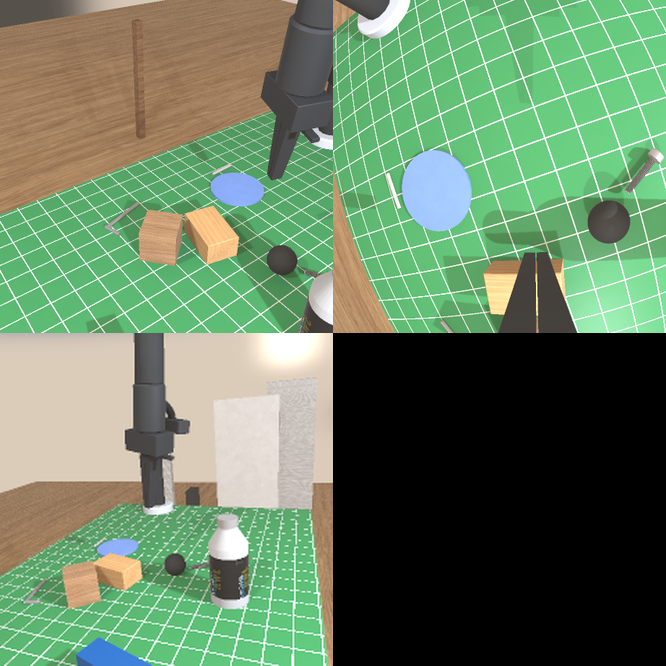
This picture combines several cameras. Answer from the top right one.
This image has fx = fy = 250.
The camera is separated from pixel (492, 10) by 260 millimeters.
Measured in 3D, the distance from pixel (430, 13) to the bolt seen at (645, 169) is 315 millimeters.
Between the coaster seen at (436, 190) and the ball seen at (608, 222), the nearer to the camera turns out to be the ball.
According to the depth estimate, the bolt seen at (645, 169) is 208 millimeters from the camera.
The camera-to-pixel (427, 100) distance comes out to 284 millimeters.
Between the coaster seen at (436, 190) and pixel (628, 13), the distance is 289 millimeters.
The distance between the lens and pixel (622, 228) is 191 millimeters.
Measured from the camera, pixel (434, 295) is 291 millimeters away.
